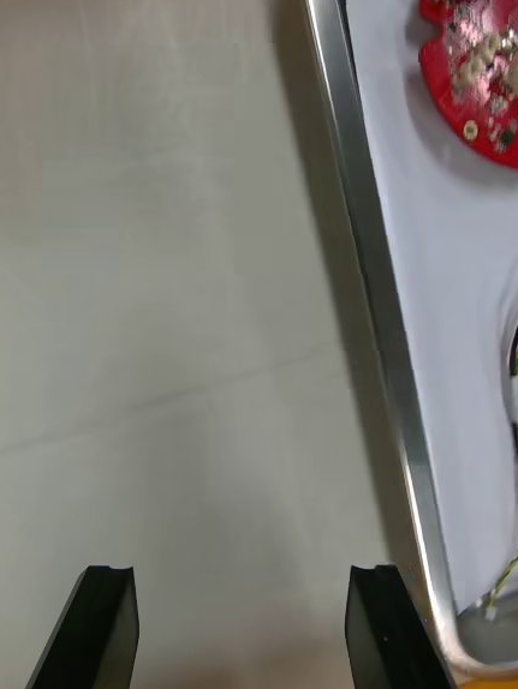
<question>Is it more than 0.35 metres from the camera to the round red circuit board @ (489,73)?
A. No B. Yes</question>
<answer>A</answer>
